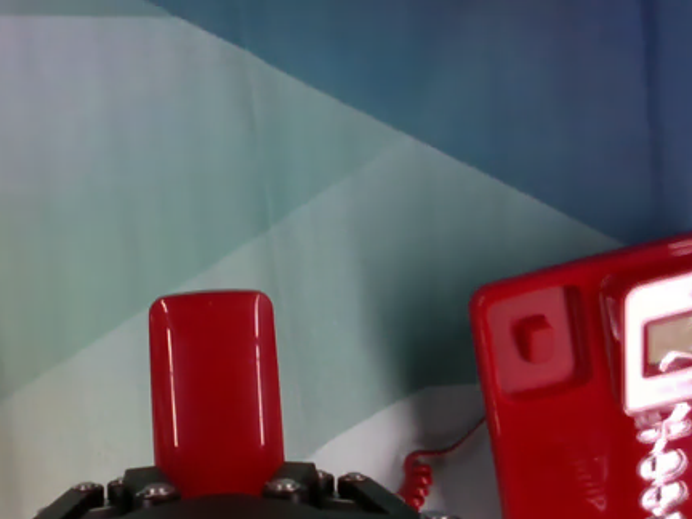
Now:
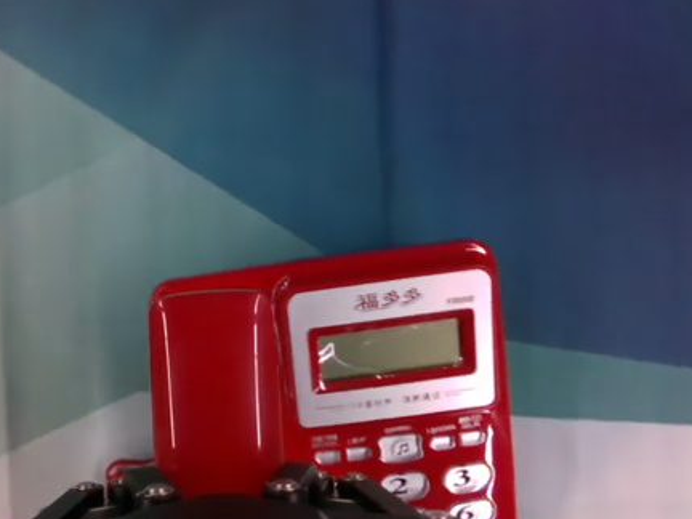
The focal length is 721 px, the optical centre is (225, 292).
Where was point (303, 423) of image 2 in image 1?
[630, 406]
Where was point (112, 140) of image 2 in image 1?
[383, 140]
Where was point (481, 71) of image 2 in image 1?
out of view
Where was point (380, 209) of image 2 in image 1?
[651, 181]
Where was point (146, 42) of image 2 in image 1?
[410, 33]
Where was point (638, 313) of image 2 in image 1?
out of view
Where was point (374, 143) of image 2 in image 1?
[642, 115]
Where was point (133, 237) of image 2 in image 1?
[410, 236]
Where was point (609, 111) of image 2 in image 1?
out of view
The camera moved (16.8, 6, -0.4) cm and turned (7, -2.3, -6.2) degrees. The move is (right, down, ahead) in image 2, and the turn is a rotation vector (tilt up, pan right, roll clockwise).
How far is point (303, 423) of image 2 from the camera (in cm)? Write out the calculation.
In image 1: (630, 406)
Lens distortion: small
Corrected for the turn = (630, 406) rotated by (-7, 2.3, 6.2) degrees = (662, 550)
Shift in x = 662 - 303 = 359 px
Pixels from centre = 662 - 225 = 437 px
Depth = (focal length · move right - pixels from centre · move ahead) / shift = (721 · 16.8 - 437 · (-0.4)) / 359 = (12112.8 - (-174.8)) / 359 = 12287.6 / 359 = 34.2 cm
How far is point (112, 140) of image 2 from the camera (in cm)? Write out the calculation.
In image 1: (383, 140)
Lens distortion: small
Corrected for the turn = (383, 140) rotated by (-7, 2.3, 6.2) degrees = (421, 248)
Shift in x = 421 - 112 = 309 px
Pixels from centre = 421 - 225 = 196 px
Depth = (focal length · move right - pixels from centre · move ahead) / shift = (721 · 16.8 - 196 · (-0.4)) / 309 = (12112.8 - (-78.4)) / 309 = 12191.2 / 309 = 39.5 cm
